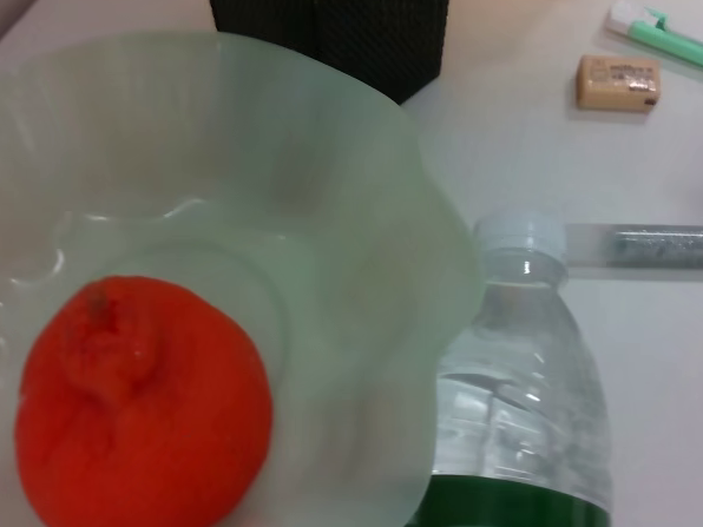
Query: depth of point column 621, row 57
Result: 33.6 cm
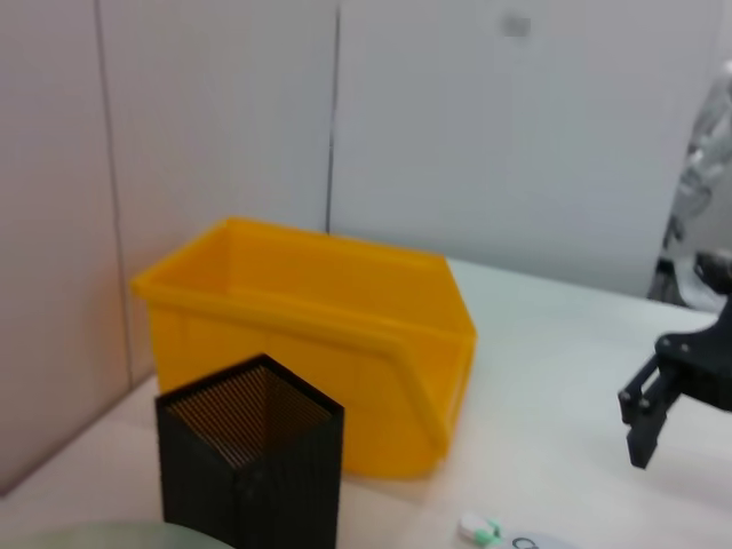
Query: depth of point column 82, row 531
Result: 34.7 cm
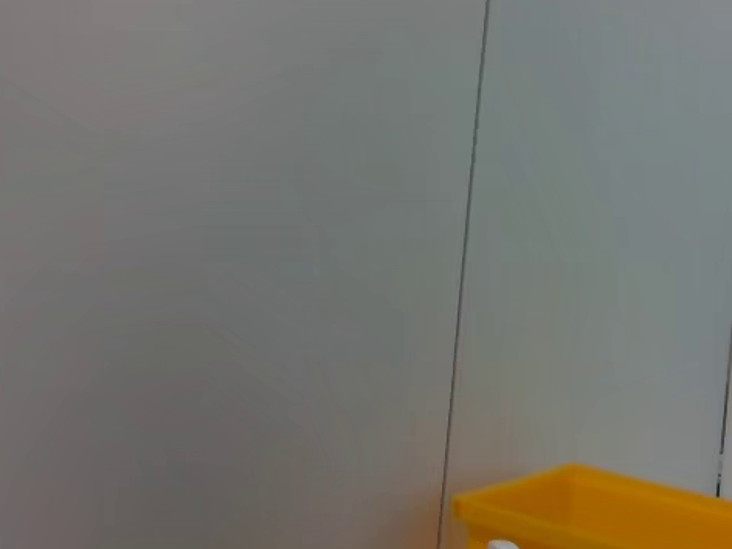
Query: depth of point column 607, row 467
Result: 70.2 cm
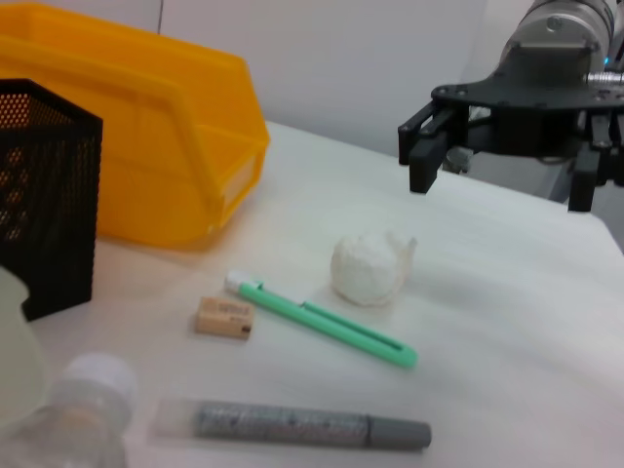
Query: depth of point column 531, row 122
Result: 29.1 cm
